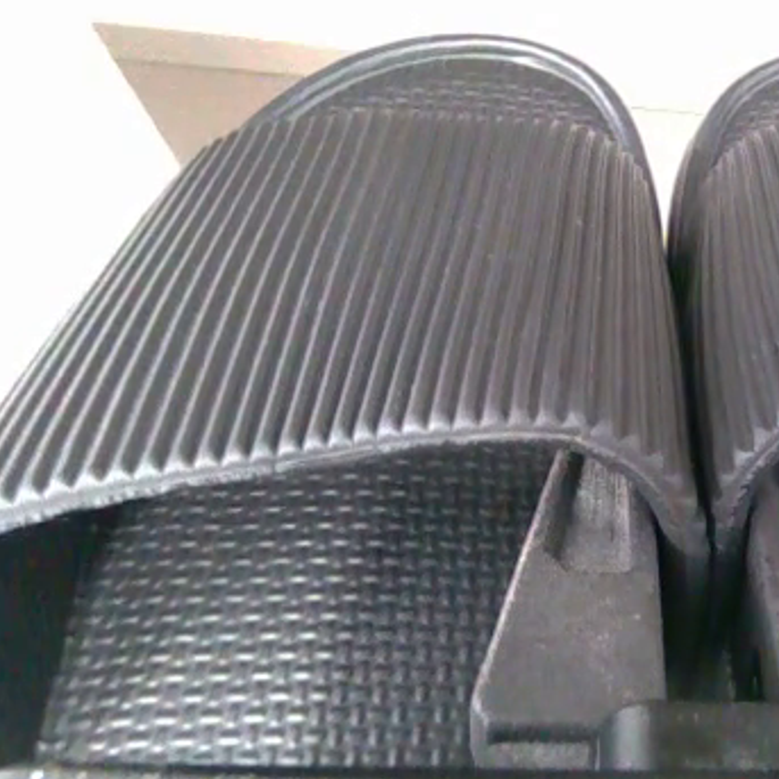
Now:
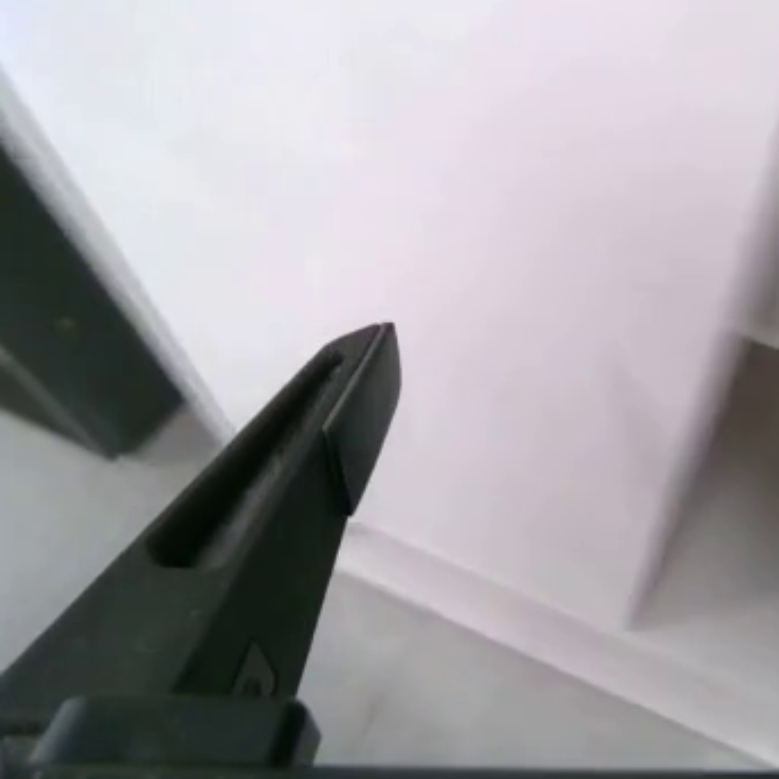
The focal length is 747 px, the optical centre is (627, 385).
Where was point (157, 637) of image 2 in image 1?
on the gripper
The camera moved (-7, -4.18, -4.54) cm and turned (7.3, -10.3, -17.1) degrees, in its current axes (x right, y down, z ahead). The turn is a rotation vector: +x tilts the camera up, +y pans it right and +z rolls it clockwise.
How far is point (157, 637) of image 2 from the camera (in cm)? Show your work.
Match in image 1: it moves with the camera, so can't triangulate
Depth by eye ≈ 6.7 cm
